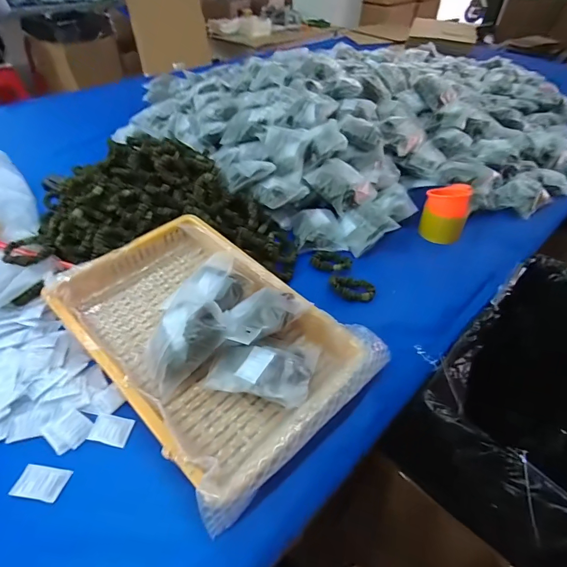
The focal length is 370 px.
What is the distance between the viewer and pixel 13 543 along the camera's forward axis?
0.366 meters

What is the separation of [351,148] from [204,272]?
0.479 meters

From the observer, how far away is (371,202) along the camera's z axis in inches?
29.70

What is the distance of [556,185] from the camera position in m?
0.884

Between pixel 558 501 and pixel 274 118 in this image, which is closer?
pixel 558 501

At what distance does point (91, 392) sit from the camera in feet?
1.567

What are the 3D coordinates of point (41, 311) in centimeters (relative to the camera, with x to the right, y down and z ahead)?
(-36.6, 4.3, 56.2)

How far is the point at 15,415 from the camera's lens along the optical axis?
44.7 centimetres

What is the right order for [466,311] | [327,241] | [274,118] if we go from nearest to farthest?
[466,311], [327,241], [274,118]

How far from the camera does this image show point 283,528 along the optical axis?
382mm

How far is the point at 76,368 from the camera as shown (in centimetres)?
50.2

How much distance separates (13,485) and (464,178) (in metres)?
0.912

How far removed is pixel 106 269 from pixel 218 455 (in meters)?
0.332

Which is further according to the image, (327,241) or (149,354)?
(327,241)

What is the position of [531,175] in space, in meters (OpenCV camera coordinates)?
(0.587, -0.257, 0.881)

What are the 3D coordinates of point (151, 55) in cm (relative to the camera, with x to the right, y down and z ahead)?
(-73.5, -127.6, 207.9)

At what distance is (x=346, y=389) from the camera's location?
1.464 feet

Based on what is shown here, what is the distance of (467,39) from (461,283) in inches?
66.21

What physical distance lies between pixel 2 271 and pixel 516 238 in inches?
37.13

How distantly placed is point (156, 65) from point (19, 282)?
2.008 meters

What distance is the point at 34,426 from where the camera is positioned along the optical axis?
1.450 ft

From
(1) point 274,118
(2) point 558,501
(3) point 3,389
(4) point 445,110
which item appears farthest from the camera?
(4) point 445,110

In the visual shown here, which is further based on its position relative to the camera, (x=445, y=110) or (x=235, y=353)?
(x=445, y=110)
